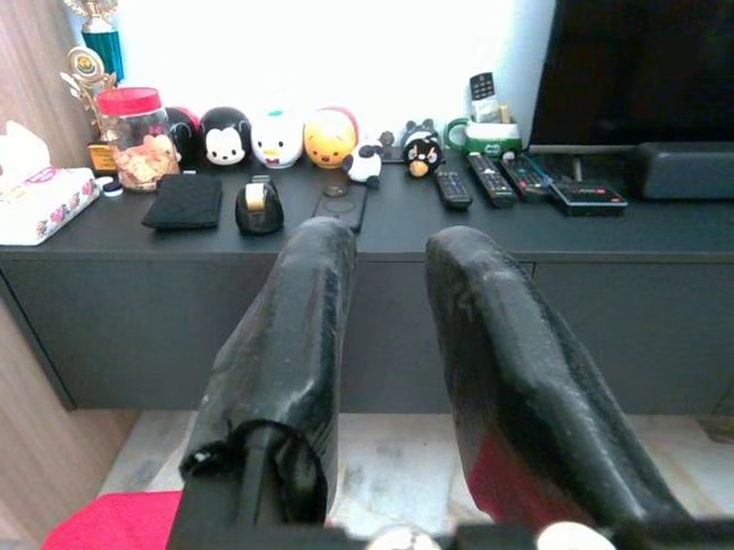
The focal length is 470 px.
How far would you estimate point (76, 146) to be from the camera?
853 mm

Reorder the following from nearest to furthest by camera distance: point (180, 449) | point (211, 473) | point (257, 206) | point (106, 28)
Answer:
point (211, 473) → point (257, 206) → point (106, 28) → point (180, 449)

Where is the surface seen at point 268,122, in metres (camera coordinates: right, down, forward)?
(-0.171, -0.264, 0.832)

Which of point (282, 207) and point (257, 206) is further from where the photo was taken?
point (282, 207)

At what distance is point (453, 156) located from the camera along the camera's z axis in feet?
2.959

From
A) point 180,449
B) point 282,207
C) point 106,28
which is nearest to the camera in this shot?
point 282,207

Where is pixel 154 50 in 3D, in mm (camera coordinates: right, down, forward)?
(-392, -407, 861)

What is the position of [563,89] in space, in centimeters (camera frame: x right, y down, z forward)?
(33.0, -29.3, 75.2)

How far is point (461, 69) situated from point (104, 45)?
65.1 centimetres

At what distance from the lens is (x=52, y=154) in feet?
2.598

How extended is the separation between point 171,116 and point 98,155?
0.483 ft

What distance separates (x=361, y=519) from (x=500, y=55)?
2.987 ft

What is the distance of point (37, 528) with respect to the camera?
0.751 metres

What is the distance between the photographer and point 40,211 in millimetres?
639

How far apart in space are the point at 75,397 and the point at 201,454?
2.933 ft

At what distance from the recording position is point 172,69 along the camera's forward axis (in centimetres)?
87.9

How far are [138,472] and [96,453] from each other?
9.4 centimetres

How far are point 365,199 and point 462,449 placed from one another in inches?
26.99

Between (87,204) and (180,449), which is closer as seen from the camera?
(87,204)

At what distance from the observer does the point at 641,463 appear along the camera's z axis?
63 millimetres

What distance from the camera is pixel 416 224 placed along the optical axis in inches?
27.05

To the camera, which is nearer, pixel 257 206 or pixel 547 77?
pixel 257 206

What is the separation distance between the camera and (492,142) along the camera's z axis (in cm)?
87.4
